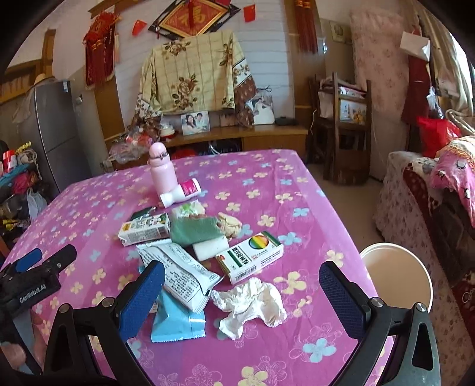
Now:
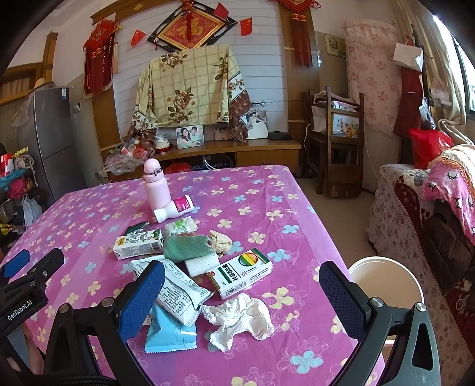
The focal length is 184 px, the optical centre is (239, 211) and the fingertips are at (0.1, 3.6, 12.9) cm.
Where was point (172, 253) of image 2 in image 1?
[180, 237]
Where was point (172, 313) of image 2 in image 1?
[180, 299]
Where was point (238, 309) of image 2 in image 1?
[249, 294]
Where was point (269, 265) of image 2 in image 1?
[280, 248]
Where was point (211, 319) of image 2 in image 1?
[221, 306]
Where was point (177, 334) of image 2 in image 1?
[185, 322]
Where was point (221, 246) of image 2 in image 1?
[230, 228]
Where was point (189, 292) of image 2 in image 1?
[198, 276]
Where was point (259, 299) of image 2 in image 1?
[271, 284]
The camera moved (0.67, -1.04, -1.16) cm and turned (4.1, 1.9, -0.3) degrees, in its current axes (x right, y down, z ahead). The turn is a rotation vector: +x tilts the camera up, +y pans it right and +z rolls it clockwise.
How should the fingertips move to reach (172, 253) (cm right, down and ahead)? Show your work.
In image 1: (180, 237)
Lens distortion: small
Without the rotation = (180, 237) rotated by (-4.1, -1.9, 0.3) degrees = (172, 251)
Shift in y = 251 − 253 = -2 px, too small to triangulate
Depth ≈ 30.8 cm
Right of the camera ≈ -11.9 cm
Down from the camera ≈ 7.6 cm
Offset = (right, down, depth) − fingertips = (-11.9, 7.6, 30.8) − (0.1, 3.6, 12.9) = (-12.0, 4.0, 17.9) cm
Between the fingers? no
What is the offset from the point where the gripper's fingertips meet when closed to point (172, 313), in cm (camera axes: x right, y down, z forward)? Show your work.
In image 1: (180, 299)
Lens distortion: too large to triangulate
Depth ≈ 20.8 cm
Right of the camera ≈ -9.0 cm
Down from the camera ≈ 13.8 cm
Offset = (right, down, depth) − fingertips = (-9.0, 13.8, 20.8) − (0.1, 3.6, 12.9) = (-9.1, 10.2, 7.9) cm
Between the fingers? no
